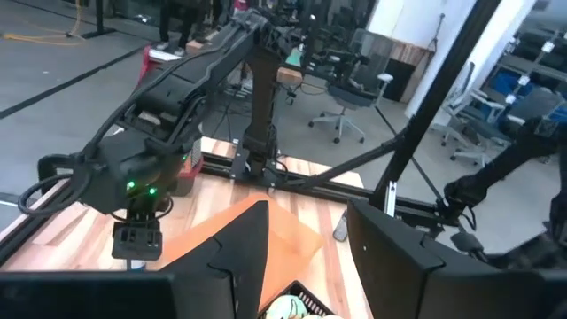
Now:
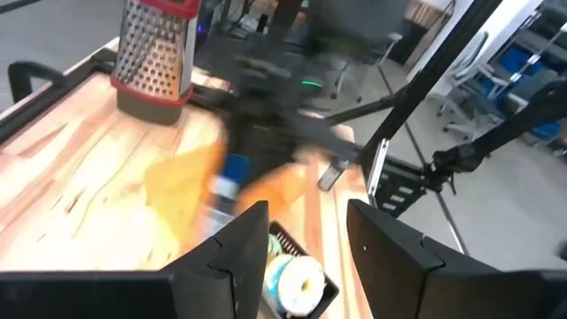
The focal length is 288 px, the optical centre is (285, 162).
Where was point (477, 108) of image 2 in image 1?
[479, 133]
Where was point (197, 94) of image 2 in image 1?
[207, 162]
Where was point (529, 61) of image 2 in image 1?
[520, 82]
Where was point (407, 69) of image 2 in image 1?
[403, 106]
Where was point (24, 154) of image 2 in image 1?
[52, 243]
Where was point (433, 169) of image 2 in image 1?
[446, 204]
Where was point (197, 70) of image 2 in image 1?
[205, 139]
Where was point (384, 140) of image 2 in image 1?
[391, 182]
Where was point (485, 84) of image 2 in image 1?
[482, 109]
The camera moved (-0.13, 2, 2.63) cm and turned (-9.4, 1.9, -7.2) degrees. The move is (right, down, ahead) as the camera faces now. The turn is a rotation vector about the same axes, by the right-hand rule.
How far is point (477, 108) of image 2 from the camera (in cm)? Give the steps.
Match in image 1: (479, 133)
Lens distortion: small
With the camera's turn undone = (479, 133) rotated by (9.4, -1.9, 7.2) degrees = (475, 110)
Shift in x = 475 - 477 = -2 px, too small to triangulate
Estimated depth ≈ 352.4 cm
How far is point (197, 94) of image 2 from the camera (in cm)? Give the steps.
Match in image 1: (207, 162)
Lens distortion: small
With the camera's turn undone = (207, 162) rotated by (9.4, -1.9, 7.2) degrees = (199, 103)
Shift in y = 103 - 94 = 9 px, too small to triangulate
Estimated depth ≈ 75.4 cm
